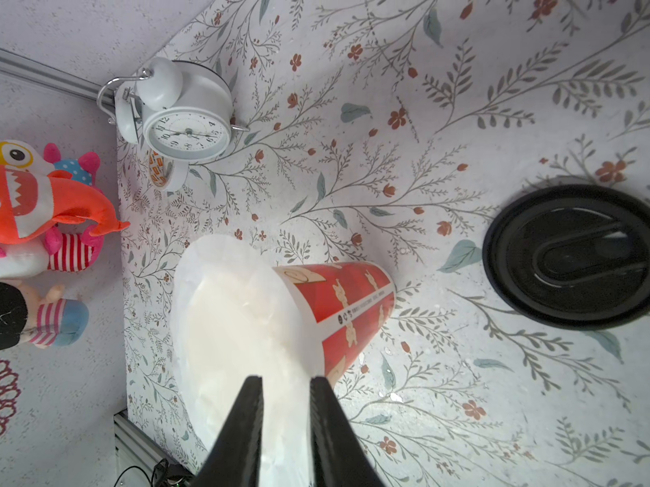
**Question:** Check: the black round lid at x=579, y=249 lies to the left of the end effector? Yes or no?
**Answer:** No.

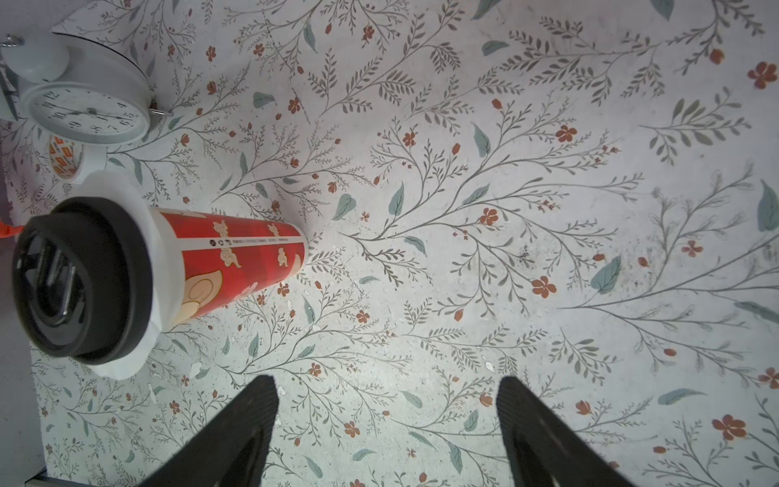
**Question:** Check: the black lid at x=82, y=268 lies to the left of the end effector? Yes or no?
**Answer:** Yes.

